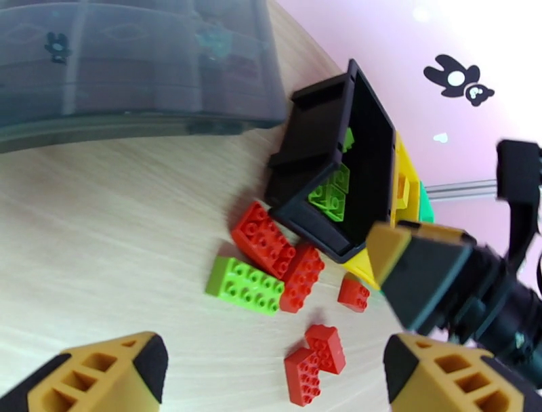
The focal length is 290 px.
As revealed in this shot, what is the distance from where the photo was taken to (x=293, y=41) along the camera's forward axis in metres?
0.316

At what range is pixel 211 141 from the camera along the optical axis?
221 millimetres

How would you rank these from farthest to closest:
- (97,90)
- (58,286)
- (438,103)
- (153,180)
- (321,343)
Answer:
(438,103) > (321,343) > (153,180) > (58,286) > (97,90)

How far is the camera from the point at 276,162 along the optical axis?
0.253 meters

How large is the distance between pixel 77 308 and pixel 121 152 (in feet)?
0.347

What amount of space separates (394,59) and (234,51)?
314mm

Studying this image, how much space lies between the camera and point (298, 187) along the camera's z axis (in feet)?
0.729

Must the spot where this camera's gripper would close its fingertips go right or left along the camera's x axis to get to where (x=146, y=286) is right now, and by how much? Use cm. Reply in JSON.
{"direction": "left", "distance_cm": 8.7}

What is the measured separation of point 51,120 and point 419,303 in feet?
0.670

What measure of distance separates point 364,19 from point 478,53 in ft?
0.618

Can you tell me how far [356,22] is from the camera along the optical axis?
30.9 cm

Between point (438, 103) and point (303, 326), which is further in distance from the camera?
point (438, 103)

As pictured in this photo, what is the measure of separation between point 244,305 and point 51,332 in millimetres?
148

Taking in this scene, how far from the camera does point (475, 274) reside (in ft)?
0.404

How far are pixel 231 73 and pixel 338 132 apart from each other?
9.8cm

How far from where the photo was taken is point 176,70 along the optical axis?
13.5 cm

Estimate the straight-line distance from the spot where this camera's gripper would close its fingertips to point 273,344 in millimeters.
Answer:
184

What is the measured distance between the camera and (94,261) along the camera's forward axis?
14.8 cm

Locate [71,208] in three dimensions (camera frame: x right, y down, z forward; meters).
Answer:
(-0.122, -0.002, 0.139)

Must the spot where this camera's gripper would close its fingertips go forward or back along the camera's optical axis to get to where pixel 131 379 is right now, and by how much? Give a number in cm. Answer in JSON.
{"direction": "back", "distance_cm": 3.0}

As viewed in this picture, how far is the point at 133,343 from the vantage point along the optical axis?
0.077 metres

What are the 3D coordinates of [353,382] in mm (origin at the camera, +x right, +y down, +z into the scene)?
(127, 270, 375)

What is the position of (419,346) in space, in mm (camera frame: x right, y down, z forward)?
(49, 45, 76)

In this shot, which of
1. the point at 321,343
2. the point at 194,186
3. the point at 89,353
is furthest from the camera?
the point at 321,343

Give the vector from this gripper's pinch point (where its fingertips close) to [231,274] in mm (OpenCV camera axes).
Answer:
(-33, -3, 114)

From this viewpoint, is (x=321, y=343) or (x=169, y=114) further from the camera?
(x=321, y=343)

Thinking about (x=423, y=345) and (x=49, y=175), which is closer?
(x=423, y=345)
